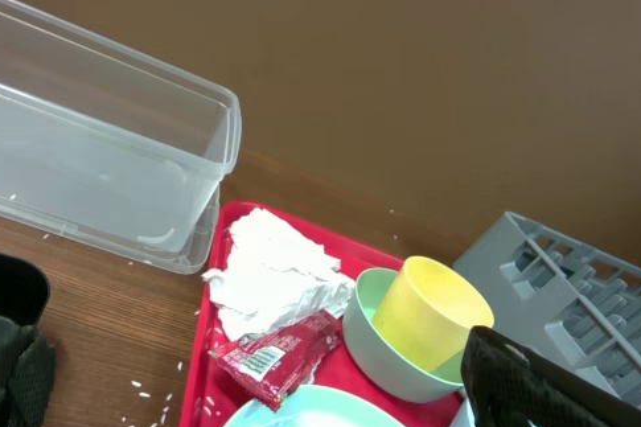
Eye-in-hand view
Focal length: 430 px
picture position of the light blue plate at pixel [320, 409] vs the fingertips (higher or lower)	Lower.
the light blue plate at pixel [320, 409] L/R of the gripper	Right.
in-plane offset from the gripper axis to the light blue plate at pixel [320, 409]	4.2 centimetres right and 18.2 centimetres down.
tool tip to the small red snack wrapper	20.1 centimetres.
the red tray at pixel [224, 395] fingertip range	20.5 centimetres.
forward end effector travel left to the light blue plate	12.4 centimetres.
